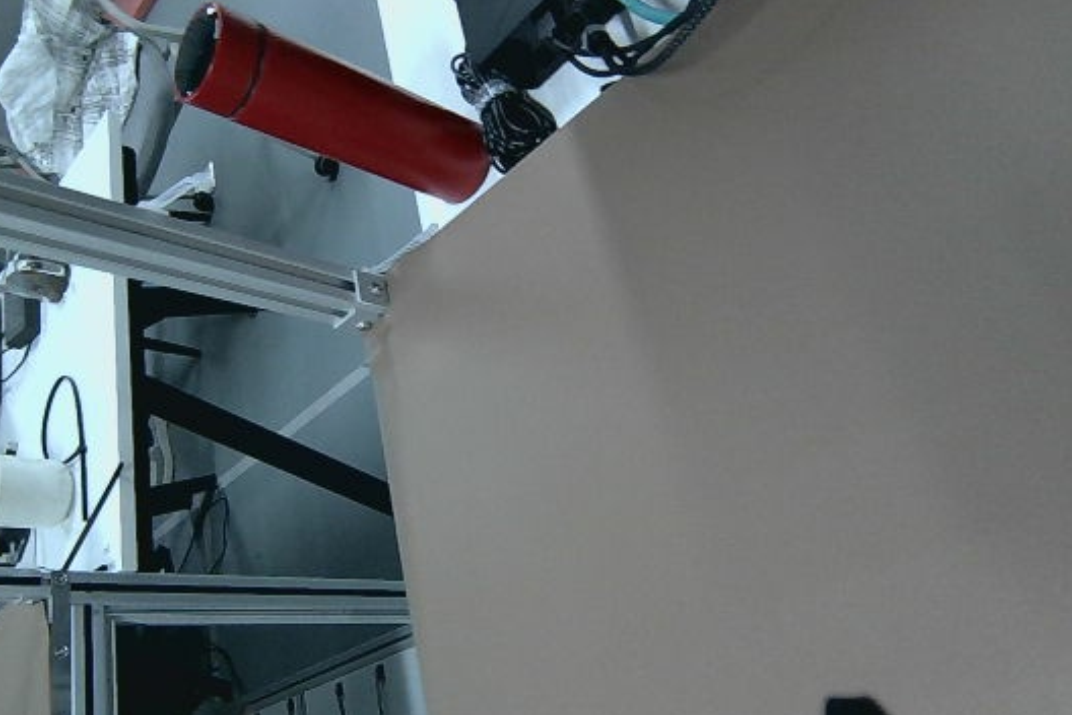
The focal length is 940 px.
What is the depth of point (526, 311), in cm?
59.9
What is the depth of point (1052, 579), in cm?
34.5
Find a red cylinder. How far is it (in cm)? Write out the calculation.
Position in the image: (240, 70)
Edge pixels: (313, 152), (352, 67)
Size in pixels = sqrt((352 - 313)**2 + (152 - 67)**2) = 94 px
Physical size ~ 6.2 cm
Depth = focal length * physical size / size in pixels = 940 * 6.2 / 94 = 62.0 cm
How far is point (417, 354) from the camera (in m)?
0.684
